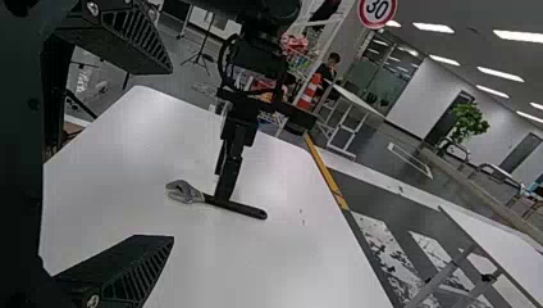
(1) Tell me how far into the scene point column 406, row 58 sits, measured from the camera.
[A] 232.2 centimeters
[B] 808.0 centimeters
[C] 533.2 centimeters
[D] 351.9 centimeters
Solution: C
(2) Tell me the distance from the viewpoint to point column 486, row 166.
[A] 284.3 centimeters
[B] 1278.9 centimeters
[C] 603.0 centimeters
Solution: C
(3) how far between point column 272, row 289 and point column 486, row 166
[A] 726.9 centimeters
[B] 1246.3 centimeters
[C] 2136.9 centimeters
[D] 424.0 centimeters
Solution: A
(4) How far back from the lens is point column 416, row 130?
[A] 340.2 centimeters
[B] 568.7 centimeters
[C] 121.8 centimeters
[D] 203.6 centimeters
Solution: B
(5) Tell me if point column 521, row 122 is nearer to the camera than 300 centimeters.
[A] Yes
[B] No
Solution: B
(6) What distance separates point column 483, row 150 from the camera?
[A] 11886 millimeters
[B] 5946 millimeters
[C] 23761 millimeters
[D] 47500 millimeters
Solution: B
